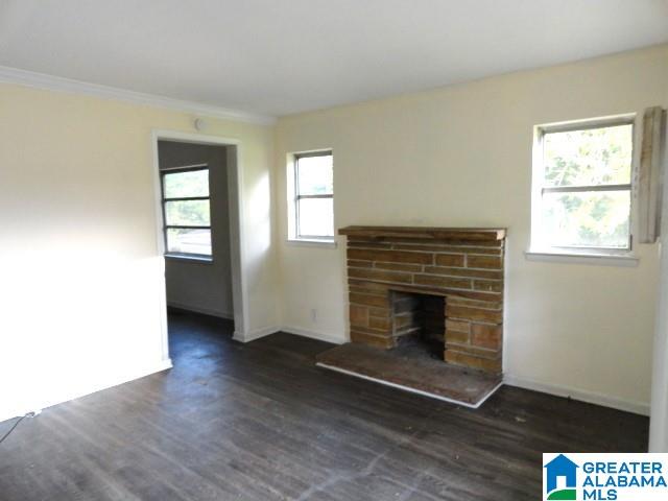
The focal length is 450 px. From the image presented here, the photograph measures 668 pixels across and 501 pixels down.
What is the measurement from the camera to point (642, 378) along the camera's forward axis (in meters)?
3.04

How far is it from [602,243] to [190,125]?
3591 millimetres

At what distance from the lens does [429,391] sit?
3430 mm

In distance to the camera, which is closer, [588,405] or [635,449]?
[635,449]

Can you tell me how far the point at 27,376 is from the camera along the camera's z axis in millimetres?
3270

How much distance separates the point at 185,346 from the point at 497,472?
3.36m

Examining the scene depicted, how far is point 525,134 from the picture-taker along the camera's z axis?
11.1ft

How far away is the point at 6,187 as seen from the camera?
3.11 m

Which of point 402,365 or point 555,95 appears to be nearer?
point 555,95

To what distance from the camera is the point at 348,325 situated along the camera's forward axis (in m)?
4.63

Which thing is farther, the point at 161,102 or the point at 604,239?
the point at 161,102

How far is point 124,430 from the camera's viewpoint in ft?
9.84

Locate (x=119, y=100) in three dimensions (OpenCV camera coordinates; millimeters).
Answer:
(-1748, -1220, 3682)

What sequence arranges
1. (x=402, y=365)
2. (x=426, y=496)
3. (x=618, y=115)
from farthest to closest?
1. (x=402, y=365)
2. (x=618, y=115)
3. (x=426, y=496)

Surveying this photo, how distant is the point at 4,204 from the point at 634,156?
4.29 m

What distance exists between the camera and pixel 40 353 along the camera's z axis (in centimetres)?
332

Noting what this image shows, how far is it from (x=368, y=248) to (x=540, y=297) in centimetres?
155

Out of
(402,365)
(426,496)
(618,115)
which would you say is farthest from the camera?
(402,365)

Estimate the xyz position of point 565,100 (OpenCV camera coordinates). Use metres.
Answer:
(1.63, -1.05, 3.18)

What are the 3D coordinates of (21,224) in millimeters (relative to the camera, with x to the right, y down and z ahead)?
(-2208, -181, 3191)

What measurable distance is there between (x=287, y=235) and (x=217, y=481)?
3022mm

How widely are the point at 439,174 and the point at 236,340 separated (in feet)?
9.02

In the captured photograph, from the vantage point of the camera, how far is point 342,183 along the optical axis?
454 cm
